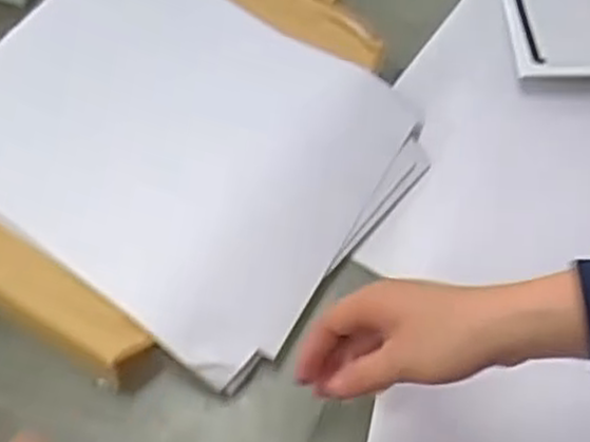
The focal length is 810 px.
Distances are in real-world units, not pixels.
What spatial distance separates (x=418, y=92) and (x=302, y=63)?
106 mm

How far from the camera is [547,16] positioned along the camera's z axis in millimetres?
1188

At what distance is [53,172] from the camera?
662mm

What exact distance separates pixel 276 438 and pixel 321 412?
0.035 meters

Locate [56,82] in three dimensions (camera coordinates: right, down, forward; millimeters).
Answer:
(-196, -115, 678)

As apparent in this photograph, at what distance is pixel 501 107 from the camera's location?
72.2 cm

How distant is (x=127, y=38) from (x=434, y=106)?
0.276m

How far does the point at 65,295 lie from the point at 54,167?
0.412 ft

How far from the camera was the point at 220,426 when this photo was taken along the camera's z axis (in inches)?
22.58

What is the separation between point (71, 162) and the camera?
2.189ft

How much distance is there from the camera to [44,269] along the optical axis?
59.8 cm

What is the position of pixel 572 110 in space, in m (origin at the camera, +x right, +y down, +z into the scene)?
(0.254, -0.101, 0.718)

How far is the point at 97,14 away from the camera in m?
0.709

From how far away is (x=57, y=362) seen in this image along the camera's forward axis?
601mm

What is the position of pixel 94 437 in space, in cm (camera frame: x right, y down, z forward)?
(-13.4, 14.4, 57.3)

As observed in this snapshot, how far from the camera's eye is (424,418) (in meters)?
0.563

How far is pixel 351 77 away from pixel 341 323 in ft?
0.844

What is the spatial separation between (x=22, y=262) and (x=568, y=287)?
0.377 metres
